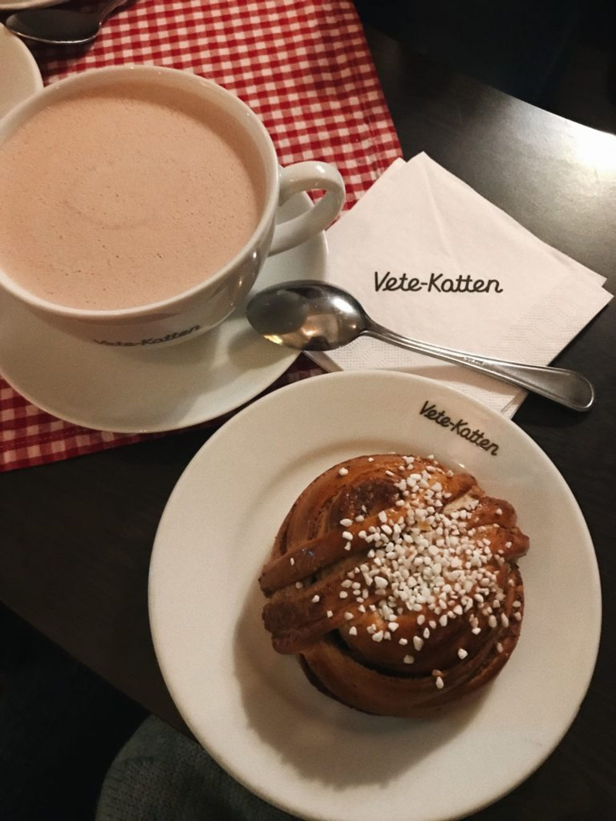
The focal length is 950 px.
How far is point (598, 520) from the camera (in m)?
0.362
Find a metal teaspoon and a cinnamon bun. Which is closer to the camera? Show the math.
Metal teaspoon: pixel (350, 322), depth ≈ 37.6 cm
Cinnamon bun: pixel (397, 585), depth ≈ 32.4 cm
Depths: 32.4 < 37.6
Closer to the camera: cinnamon bun
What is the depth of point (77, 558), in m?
0.356
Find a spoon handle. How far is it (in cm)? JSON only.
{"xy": [504, 370], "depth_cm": 37.3}
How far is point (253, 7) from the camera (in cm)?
44.7
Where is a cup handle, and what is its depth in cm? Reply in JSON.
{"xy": [315, 213], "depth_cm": 35.3}
